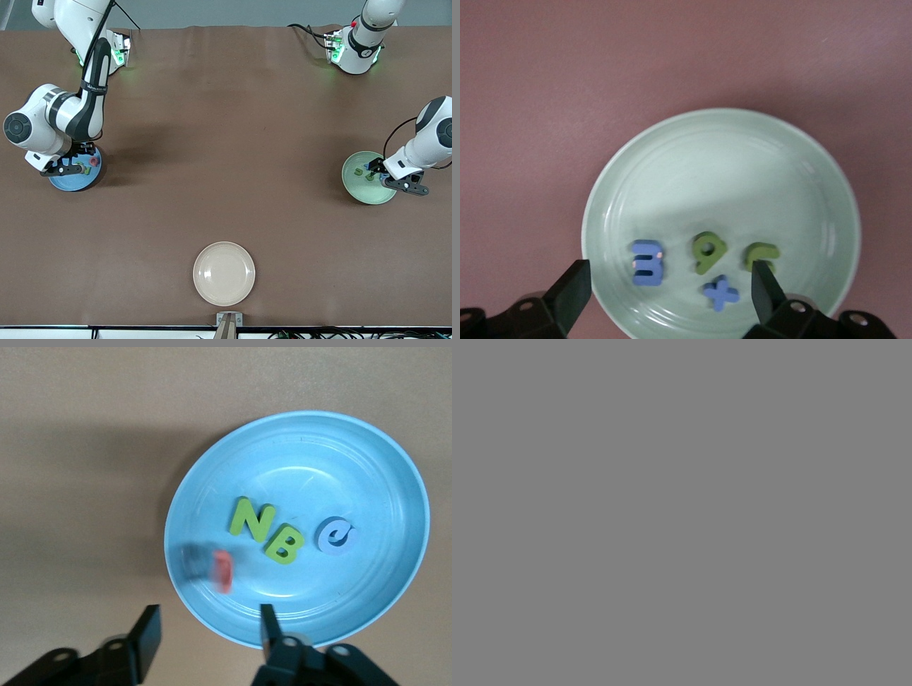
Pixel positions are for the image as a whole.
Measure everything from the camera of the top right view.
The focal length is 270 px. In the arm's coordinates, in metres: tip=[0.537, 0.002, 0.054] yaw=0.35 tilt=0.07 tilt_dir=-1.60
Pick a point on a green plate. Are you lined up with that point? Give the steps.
Green plate: pixel (742, 162)
Spot straight below the gripper: (677, 239)
Error right in the image: about 0.051 m
Error up in the image: about 0.061 m
Image right, in the arm's axes = (cos(yaw), sin(yaw)) = (cos(0.35), sin(0.35)) = (0.939, 0.343)
Image up, in the arm's axes = (-sin(yaw), cos(yaw)) = (-0.343, 0.939)
Move = error right * image right + error up * image up = 0.051 * (0.939, 0.343) + 0.061 * (-0.343, 0.939) = (0.027, 0.075) m
New position = tip + move = (0.537, 0.002) + (0.027, 0.075) = (0.564, 0.077) m
Distance to move = sqrt(0.027^2 + 0.075^2) = 0.080 m
Lined up (within 0.02 m)? 0.080 >= 0.02, so no
